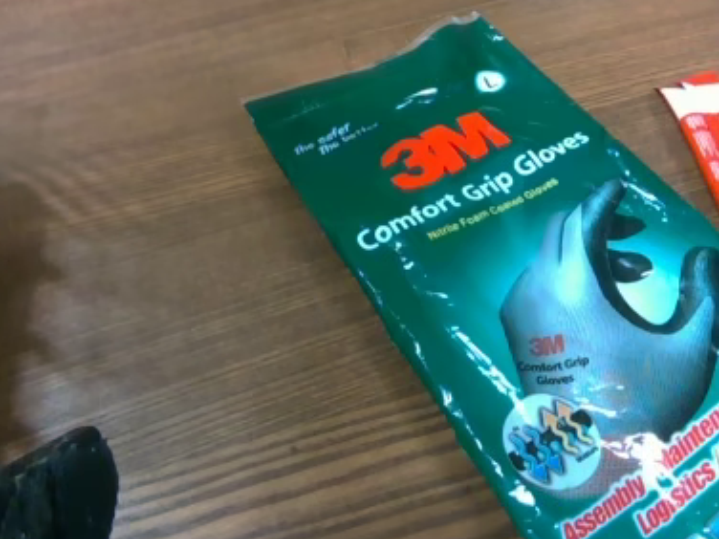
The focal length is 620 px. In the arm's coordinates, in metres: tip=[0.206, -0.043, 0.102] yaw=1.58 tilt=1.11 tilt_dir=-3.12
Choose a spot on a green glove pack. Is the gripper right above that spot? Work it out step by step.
Green glove pack: pixel (612, 352)
Spot straight below the gripper: below the picture
Error right in the picture ~ 0.059 m
Error up in the picture ~ 0.070 m
Picture right, in the arm's axes = (cos(yaw), sin(yaw)) = (cos(1.58), sin(1.58)) = (-0.009, 1.000)
Picture up, in the arm's axes = (-sin(yaw), cos(yaw)) = (-1.000, -0.009)
Move = error right * picture right + error up * picture up = 0.059 * (-0.009, 1.000) + 0.070 * (-1.000, -0.009) = (-0.071, 0.058) m
Target = tip + move = (0.206, -0.043) + (-0.071, 0.058) = (0.135, 0.015) m
Length of the move = sqrt((-0.071)**2 + 0.058**2) = 0.092 m
Lined up (within 0.02 m)? 0.092 >= 0.02, so no
